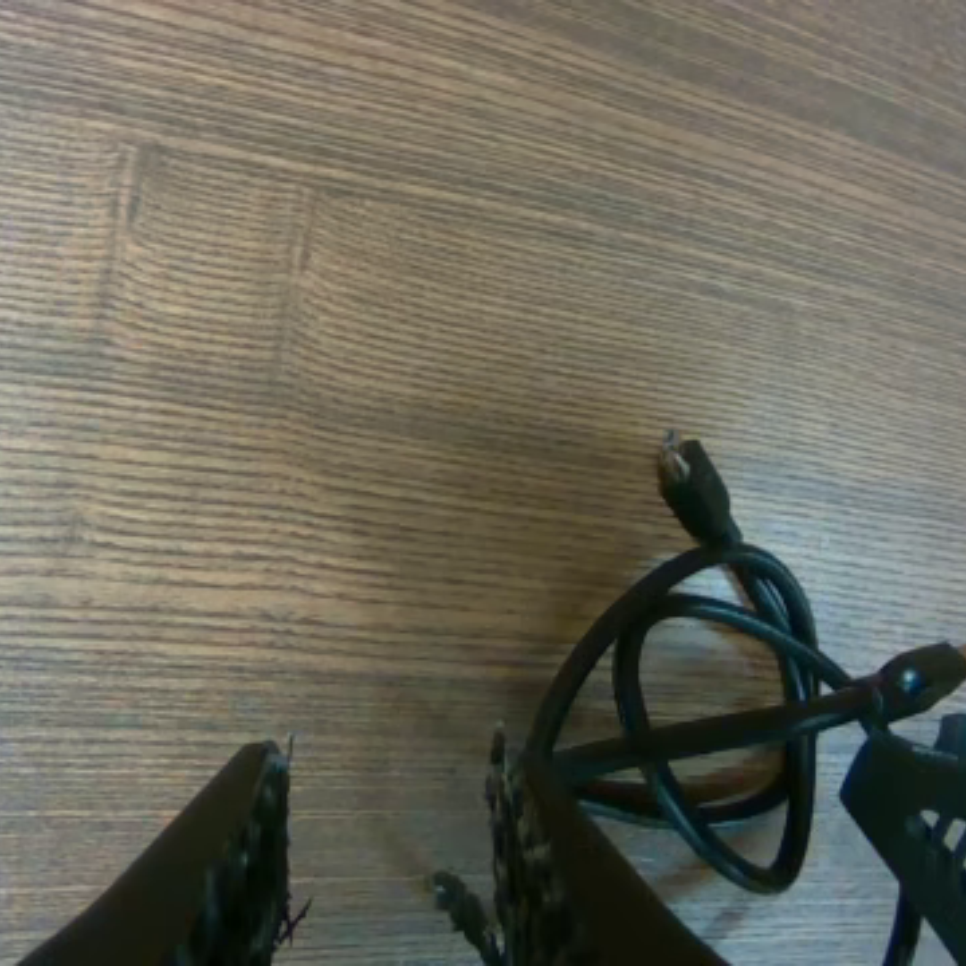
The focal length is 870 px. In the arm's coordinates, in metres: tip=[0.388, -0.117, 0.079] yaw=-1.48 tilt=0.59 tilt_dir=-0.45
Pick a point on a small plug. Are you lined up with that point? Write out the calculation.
Small plug: pixel (688, 481)
Spot straight below the gripper: (252, 660)
Error right in the image: about 0.107 m
Error up in the image: about 0.040 m
Image right, in the arm's axes = (cos(yaw), sin(yaw)) = (cos(-1.48), sin(-1.48)) = (0.091, -0.996)
Image up, in the arm's axes = (-sin(yaw), cos(yaw)) = (0.996, 0.091)
Move = error right * image right + error up * image up = 0.107 * (0.091, -0.996) + 0.040 * (0.996, 0.091) = (0.050, -0.103) m
New position = tip + move = (0.388, -0.117) + (0.050, -0.103) = (0.438, -0.220) m
Distance to move = sqrt(0.050^2 + (-0.103)^2) = 0.114 m
Lined up (within 0.02 m)? 0.114 >= 0.02, so no
